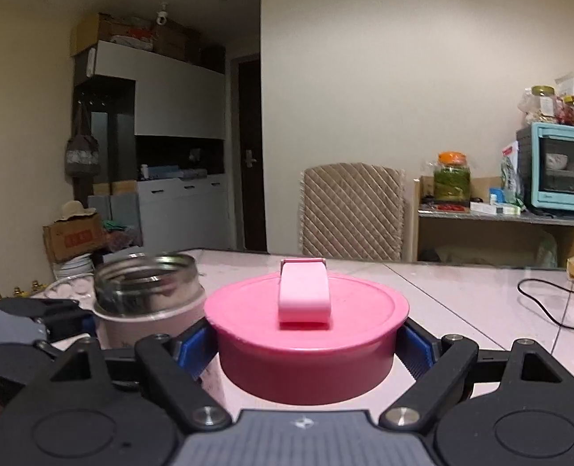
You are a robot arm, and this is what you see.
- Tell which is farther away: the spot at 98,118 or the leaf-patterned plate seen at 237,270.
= Not found.
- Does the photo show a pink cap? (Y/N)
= Y.
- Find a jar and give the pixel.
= 149,303
